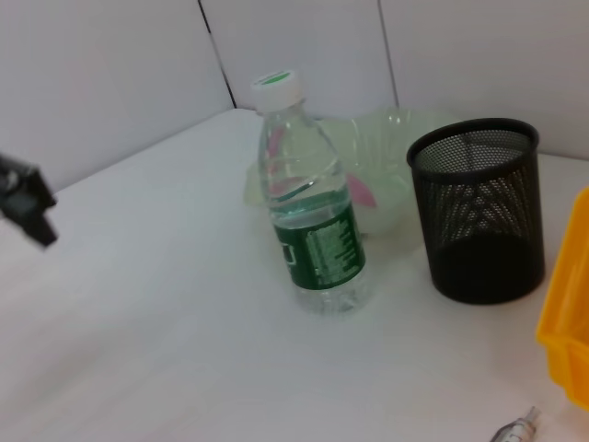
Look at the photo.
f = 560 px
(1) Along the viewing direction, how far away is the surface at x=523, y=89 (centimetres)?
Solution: 52.7
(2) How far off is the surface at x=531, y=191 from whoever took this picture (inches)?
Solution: 13.7
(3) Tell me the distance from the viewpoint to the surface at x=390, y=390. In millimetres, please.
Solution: 341
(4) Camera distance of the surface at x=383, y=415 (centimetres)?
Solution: 32.6
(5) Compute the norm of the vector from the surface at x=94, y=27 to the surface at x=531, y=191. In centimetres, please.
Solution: 70.5
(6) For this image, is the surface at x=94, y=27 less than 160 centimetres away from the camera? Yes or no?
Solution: Yes.
